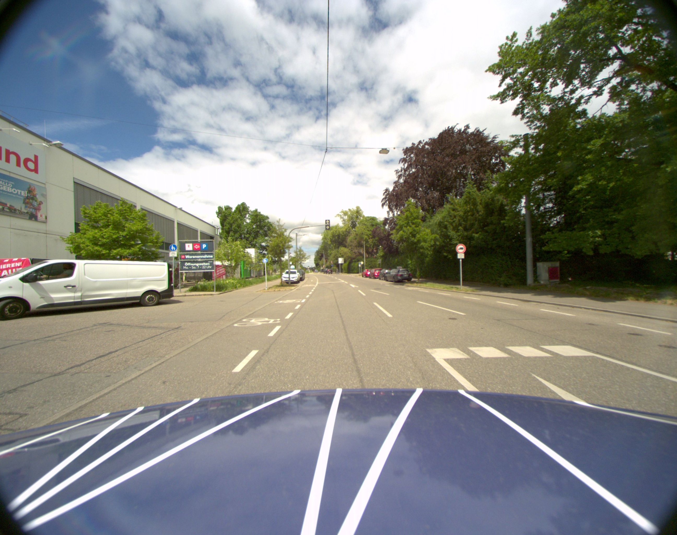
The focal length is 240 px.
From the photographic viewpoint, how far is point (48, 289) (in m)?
7.83

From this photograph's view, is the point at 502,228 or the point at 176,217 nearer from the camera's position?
the point at 502,228

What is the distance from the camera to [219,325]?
24.6 ft

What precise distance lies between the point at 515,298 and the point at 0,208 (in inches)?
1174

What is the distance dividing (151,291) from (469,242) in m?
18.9

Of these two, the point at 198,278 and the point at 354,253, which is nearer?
the point at 198,278

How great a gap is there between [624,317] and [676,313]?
5.74ft

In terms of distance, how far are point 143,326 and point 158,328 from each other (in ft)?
1.93

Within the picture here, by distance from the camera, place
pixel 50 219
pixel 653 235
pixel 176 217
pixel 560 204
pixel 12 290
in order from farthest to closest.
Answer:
pixel 176 217 > pixel 50 219 > pixel 560 204 > pixel 653 235 > pixel 12 290

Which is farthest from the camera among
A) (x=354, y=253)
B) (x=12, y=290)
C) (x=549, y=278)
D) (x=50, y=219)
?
(x=354, y=253)

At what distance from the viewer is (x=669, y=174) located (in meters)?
7.03

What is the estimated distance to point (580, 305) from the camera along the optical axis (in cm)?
911

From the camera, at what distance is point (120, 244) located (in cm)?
1733

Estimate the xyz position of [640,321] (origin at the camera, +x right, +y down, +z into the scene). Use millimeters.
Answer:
(8617, 1463, 6823)

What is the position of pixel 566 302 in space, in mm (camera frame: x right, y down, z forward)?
(9294, 1331, 9749)

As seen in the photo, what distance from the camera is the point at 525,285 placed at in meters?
14.7

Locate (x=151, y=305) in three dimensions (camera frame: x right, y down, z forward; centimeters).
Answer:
(-805, 152, 1018)

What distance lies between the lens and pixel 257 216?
54.7 metres

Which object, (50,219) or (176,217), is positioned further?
(176,217)

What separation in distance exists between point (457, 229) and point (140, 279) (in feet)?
64.5

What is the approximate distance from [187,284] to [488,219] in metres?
25.5

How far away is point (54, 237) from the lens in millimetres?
17787

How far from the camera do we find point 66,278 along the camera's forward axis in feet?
27.2
